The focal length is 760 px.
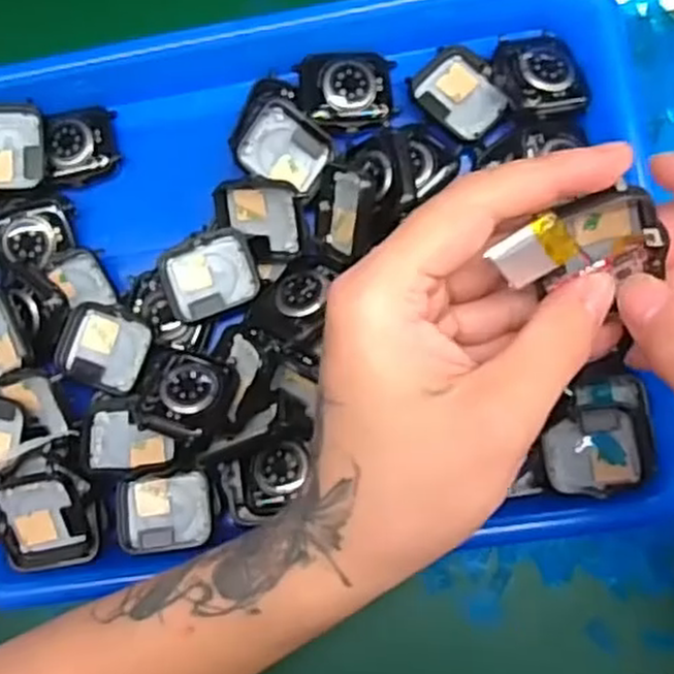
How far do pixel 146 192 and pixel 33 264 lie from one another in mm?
68

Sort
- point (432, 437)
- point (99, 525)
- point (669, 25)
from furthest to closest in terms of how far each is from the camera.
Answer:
point (669, 25)
point (99, 525)
point (432, 437)

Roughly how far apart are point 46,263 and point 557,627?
28.7cm

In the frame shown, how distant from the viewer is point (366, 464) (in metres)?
0.21

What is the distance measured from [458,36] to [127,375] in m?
0.22

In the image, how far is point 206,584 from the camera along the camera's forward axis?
23.8 centimetres

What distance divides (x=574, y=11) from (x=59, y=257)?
0.858ft

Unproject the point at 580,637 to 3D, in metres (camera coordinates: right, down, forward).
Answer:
(0.109, 0.135, 0.349)

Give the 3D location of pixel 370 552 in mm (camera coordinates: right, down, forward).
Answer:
(9, 61, 218)

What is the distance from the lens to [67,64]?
368mm

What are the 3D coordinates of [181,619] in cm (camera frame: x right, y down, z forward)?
(-5.0, 9.0, 24.0)

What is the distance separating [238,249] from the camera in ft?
1.16

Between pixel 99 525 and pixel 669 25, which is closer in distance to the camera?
pixel 99 525

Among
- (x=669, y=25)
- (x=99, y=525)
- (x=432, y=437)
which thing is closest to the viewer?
(x=432, y=437)

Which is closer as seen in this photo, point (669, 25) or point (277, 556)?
point (277, 556)

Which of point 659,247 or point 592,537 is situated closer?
point 659,247

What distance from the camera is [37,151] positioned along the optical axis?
1.192ft

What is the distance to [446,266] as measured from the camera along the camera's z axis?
216 mm

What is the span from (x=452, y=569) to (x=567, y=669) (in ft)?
0.22

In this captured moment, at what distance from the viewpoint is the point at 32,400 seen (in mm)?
337

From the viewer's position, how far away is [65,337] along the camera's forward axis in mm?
347

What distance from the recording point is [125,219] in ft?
1.24

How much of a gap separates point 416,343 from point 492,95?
0.650 ft
